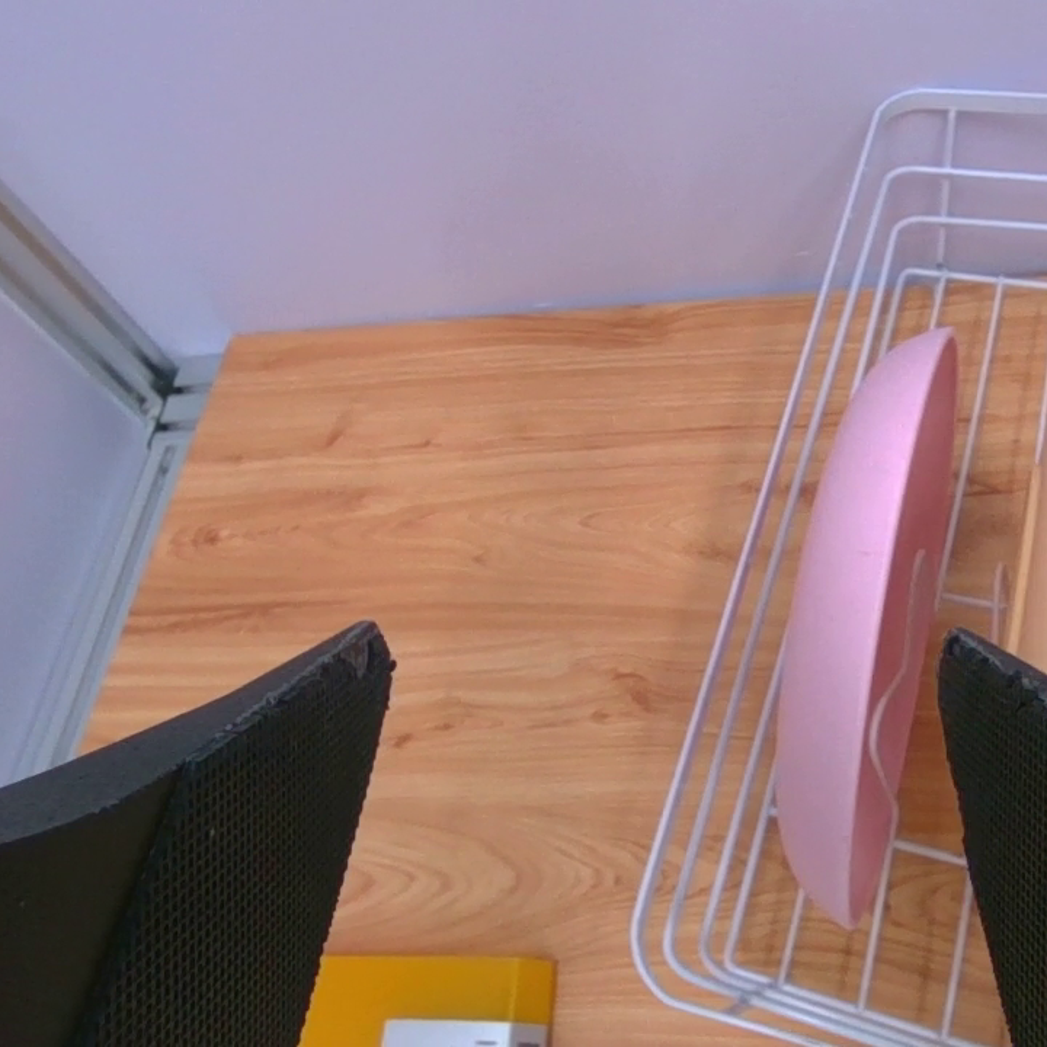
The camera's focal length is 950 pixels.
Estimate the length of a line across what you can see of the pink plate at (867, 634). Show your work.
Physical span ~ 16.3 cm
Opposite edges: (809, 897), (912, 338)
Apparent span = sqrt((912 - 809)**2 + (897 - 338)**2) = 568 px
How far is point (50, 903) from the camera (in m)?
0.068
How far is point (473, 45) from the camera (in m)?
0.428
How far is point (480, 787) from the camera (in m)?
0.430
